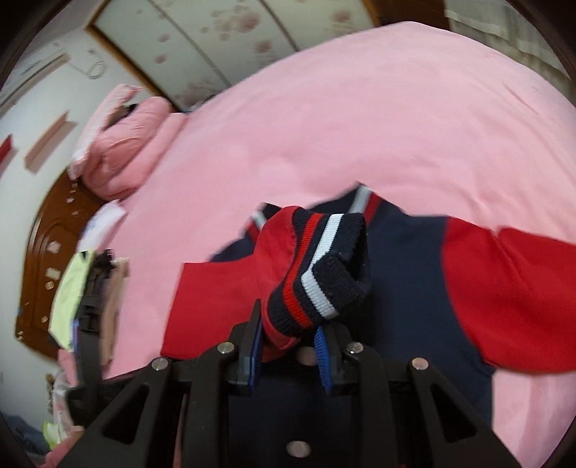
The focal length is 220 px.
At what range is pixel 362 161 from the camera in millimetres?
233

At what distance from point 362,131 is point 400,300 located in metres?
0.227

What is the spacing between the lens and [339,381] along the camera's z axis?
0.064m

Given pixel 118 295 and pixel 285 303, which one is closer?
pixel 285 303

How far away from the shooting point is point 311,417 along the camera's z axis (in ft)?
0.417

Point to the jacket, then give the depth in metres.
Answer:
[406, 288], 0.147 metres

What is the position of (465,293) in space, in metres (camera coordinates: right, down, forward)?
(0.127, 0.034, 0.118)

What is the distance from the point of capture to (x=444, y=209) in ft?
0.521

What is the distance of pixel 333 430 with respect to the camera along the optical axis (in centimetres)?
11.5

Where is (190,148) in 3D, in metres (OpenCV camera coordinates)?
(-0.344, -0.344, 0.658)

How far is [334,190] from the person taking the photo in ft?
0.767

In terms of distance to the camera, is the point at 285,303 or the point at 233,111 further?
the point at 233,111

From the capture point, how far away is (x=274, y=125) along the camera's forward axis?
0.400m

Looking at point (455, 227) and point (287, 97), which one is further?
point (287, 97)

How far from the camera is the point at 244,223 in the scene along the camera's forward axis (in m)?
0.285

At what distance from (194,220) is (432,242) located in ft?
1.169

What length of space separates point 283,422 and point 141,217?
2.183 ft

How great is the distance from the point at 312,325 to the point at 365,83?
451 millimetres
